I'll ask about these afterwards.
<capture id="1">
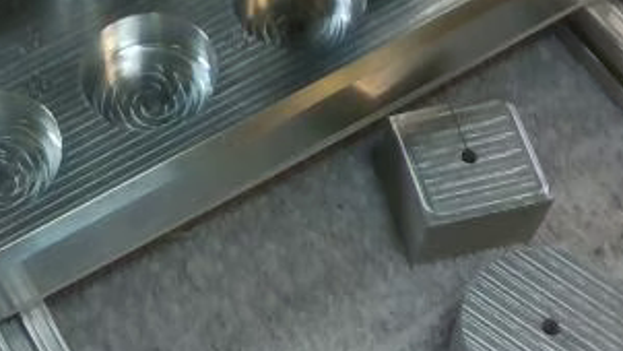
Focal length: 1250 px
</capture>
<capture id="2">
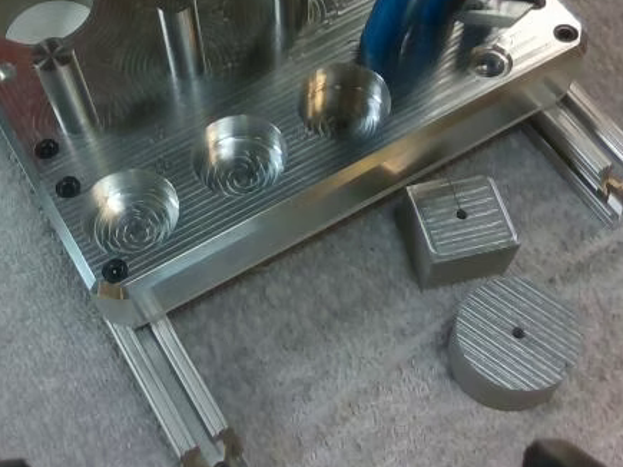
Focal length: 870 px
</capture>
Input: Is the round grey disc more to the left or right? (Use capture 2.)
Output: Right
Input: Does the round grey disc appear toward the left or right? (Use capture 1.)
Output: Right
